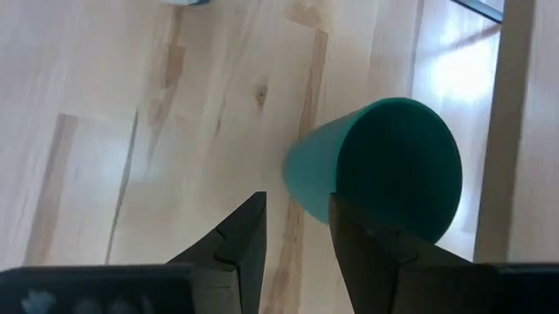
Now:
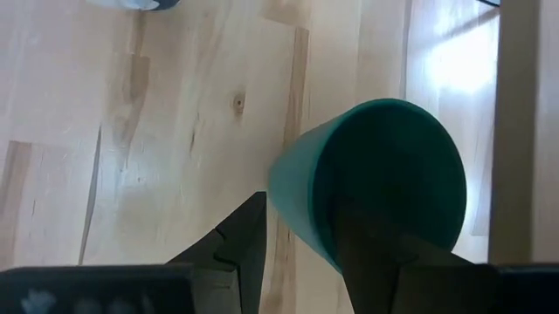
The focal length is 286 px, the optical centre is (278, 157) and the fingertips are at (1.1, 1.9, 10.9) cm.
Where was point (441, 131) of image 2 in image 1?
[445, 130]
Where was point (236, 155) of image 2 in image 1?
[255, 142]
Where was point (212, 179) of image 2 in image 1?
[232, 163]
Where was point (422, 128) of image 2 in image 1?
[428, 127]
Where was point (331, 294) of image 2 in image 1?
[333, 276]
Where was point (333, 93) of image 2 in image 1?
[346, 91]
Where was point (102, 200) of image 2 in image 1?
[133, 178]
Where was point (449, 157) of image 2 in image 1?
[450, 156]
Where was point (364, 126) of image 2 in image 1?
[378, 121]
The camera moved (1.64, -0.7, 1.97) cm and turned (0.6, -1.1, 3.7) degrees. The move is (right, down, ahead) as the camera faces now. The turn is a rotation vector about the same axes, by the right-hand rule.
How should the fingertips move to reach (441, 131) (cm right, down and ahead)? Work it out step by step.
In image 1: (445, 130)
Lens distortion: small
Corrected for the turn = (445, 130) rotated by (-0.6, 1.1, -3.7) degrees = (450, 122)
Shift in x = 450 - 441 = 9 px, too small to triangulate
Depth by eye ~ 12.3 cm
Right of the camera = (x - centre x) * depth / focal length = (441 - 278) * 12.3 / 286 = 7.0 cm
Down from the camera = (y - centre y) * depth / focal length = (131 - 157) * 12.3 / 286 = -1.1 cm
From the fingertips = (right, down, depth) - fingertips = (7.0, -1.1, 12.3) - (1.1, 1.9, 10.9) = (5.9, -3.0, 1.4) cm
Between the fingers? no
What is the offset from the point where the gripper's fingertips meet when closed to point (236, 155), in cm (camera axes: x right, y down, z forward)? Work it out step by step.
In image 1: (255, 142)
Lens distortion: small
Corrected for the turn = (255, 142) rotated by (-0.6, 1.1, -3.7) degrees = (260, 146)
Shift in x = 260 - 236 = 24 px
Pixels from centre = 260 - 278 = -18 px
Depth = (focal length * move right - pixels from centre * move ahead) / shift = (286 * 1.64 - (-18) * 1.97) / 24 = (469.04 - (-35.46)) / 24 = 504.5 / 24 = 21.0 cm
Right of the camera = (x - centre x) * depth / focal length = (236 - 278) * 21.0 / 286 = -3.1 cm
Down from the camera = (y - centre y) * depth / focal length = (155 - 157) * 21.0 / 286 = -0.1 cm
From the fingertips = (right, down, depth) - fingertips = (-3.1, -0.1, 21.0) - (1.1, 1.9, 10.9) = (-4.2, -2.0, 10.1) cm
Between the fingers? no
